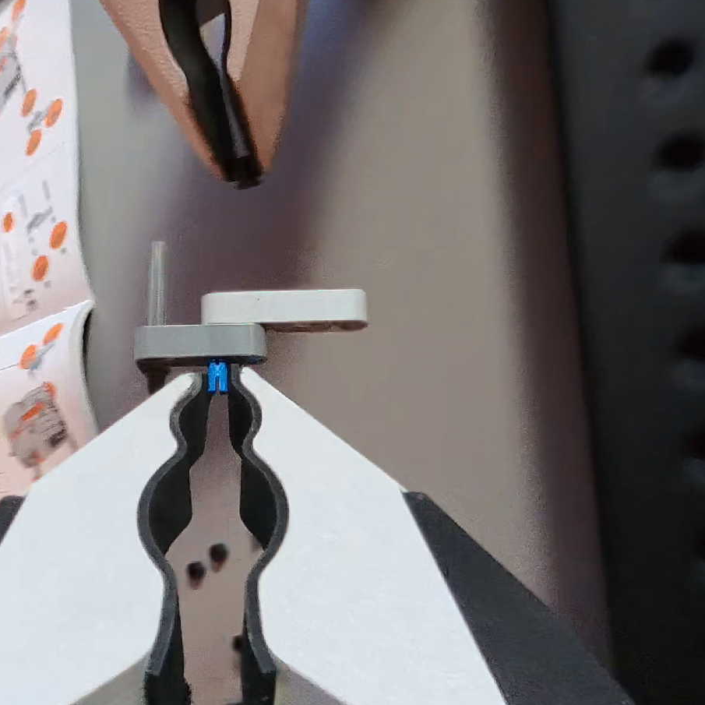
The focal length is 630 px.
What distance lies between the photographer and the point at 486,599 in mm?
80

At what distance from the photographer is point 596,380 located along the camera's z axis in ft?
0.553

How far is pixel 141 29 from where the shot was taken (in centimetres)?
16.2

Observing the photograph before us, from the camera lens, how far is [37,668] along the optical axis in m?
0.060

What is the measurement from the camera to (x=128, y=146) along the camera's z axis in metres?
0.291

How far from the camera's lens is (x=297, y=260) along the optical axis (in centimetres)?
23.8

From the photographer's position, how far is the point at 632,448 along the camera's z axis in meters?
0.161

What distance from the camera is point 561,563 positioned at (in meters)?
0.184

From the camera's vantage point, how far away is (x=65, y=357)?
0.912 feet
